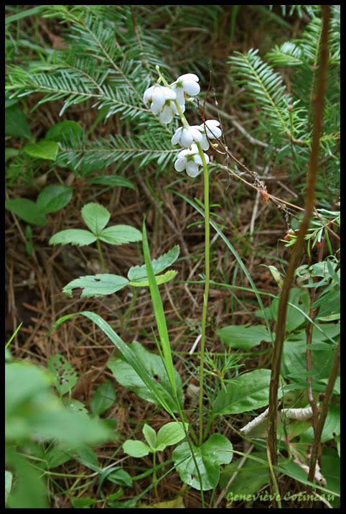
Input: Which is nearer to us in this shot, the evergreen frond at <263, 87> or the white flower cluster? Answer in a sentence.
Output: Out of the evergreen frond at <263, 87> and the white flower cluster, closest to the camera is the white flower cluster.
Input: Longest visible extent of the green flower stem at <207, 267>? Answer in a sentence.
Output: End to end, the green flower stem at <207, 267> spans about 7.4 in.
